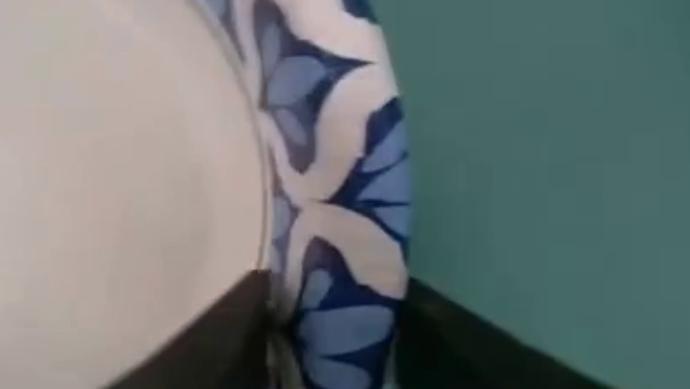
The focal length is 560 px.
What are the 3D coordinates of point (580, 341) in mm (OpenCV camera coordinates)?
(52, 33, 132)

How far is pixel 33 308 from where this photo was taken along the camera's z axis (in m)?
0.13

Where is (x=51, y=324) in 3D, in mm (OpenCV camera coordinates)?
(-73, 32, 130)

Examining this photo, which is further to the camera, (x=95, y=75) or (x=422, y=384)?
(x=95, y=75)

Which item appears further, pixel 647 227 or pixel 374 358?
pixel 647 227

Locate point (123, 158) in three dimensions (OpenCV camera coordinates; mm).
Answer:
(-53, -9, 127)

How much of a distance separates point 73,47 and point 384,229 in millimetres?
86

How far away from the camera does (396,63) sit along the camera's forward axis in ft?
0.42

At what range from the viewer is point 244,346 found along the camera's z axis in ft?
0.23

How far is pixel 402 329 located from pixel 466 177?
0.195 feet

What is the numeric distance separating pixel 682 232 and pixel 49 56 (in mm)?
147

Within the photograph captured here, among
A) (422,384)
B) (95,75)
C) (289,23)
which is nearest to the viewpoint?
(422,384)

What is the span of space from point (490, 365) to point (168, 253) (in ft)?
0.28

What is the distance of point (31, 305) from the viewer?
13.0cm

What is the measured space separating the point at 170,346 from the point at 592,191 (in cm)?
10.0

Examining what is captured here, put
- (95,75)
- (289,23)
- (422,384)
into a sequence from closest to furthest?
1. (422,384)
2. (289,23)
3. (95,75)

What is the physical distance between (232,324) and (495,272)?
74 millimetres

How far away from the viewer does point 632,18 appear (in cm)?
12.9

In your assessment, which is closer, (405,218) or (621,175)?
(405,218)

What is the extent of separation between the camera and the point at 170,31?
0.12 meters

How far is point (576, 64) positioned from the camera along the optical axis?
129mm

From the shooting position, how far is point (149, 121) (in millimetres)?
126

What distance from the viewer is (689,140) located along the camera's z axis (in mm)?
130
